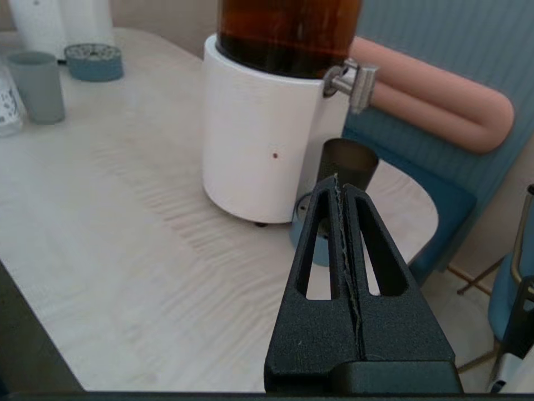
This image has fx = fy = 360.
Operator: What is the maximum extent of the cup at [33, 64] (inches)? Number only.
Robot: 5.2
